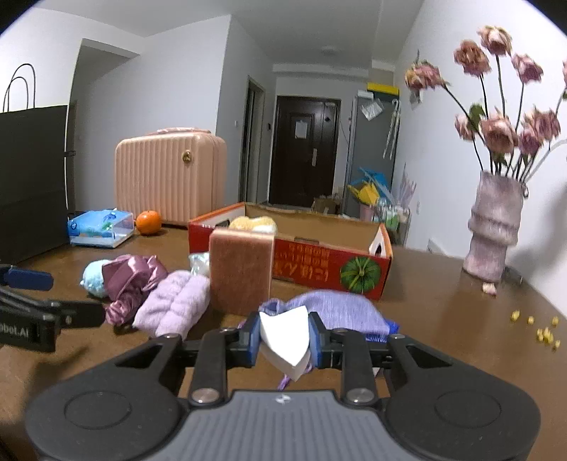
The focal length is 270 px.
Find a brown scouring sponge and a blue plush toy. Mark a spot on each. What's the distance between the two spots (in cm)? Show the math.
Brown scouring sponge: at (241, 256), depth: about 28.3 cm
Blue plush toy: at (93, 282), depth: about 28.7 cm
Gap in the image plane: about 21.3 cm
Depth gap = 28.7 - 28.3 = 0.4 cm
Straight-line distance = sqrt(gap in the image plane^2 + depth gap^2) = sqrt(21.3^2 + 0.4^2) = 21.3 cm
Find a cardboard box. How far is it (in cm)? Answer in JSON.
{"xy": [329, 251], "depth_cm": 36.5}
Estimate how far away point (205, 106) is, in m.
2.504
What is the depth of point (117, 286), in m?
0.250
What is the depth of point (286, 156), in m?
4.684
